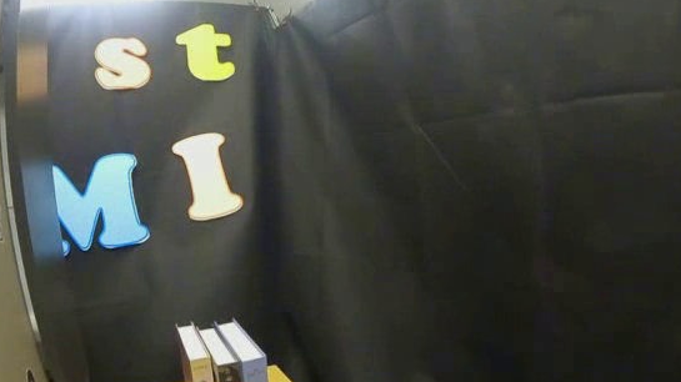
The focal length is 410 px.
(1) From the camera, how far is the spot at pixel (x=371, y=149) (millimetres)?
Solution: It's 1029mm away.
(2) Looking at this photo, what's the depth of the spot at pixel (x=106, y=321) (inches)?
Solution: Close to 35.2in.
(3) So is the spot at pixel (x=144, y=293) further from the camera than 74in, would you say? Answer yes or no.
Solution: no
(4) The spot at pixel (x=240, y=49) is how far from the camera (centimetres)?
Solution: Approximately 137.0cm.
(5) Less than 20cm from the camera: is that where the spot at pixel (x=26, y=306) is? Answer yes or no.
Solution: no
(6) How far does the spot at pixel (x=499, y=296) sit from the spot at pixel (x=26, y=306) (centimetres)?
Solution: Looks like 77.9cm.
